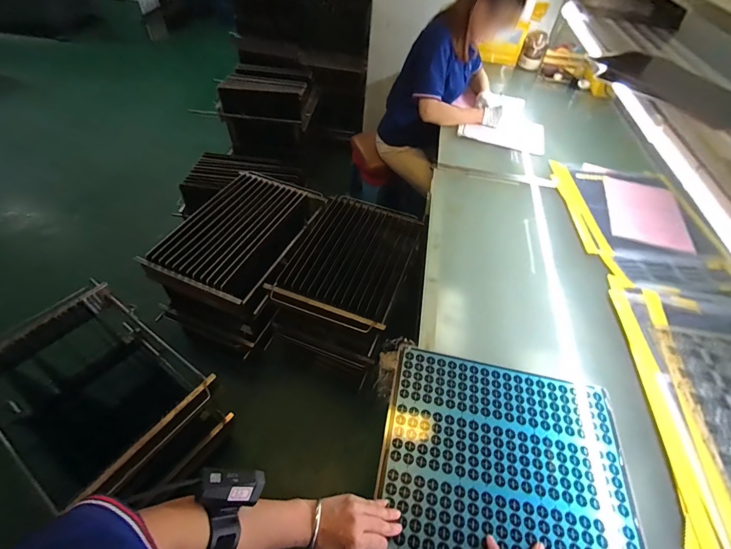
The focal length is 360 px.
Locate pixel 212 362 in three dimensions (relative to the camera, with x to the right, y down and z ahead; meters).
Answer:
(-0.590, 0.340, 1.385)

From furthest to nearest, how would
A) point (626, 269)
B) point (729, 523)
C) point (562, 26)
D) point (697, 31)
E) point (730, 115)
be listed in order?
point (562, 26)
point (697, 31)
point (730, 115)
point (626, 269)
point (729, 523)

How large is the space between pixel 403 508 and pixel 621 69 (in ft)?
6.469

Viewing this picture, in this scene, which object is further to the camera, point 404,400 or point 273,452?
point 273,452

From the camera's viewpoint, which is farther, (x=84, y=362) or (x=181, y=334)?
(x=181, y=334)

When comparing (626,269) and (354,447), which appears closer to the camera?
(626,269)

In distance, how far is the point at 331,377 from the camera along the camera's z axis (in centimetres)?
141.5

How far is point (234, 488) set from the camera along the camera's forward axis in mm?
395

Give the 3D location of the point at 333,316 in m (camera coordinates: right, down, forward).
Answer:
(-0.101, 0.134, 1.140)

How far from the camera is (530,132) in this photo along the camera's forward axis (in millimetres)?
1491

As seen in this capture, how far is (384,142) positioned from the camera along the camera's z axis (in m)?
1.679

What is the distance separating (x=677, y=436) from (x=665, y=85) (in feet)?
4.851

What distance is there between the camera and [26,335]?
3.481ft

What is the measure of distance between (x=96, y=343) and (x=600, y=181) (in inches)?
71.75

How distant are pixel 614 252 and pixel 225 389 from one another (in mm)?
1342

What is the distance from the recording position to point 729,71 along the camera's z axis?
123.9 centimetres

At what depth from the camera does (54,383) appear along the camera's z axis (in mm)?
1201

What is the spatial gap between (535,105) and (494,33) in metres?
0.830

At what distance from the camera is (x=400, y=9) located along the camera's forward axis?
193.9 centimetres

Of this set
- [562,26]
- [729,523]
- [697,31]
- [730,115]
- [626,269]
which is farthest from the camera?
[562,26]

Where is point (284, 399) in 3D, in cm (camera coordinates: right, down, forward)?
(-31.4, 48.3, 139.0)

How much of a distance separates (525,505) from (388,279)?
73.9 centimetres

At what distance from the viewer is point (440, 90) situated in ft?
4.703
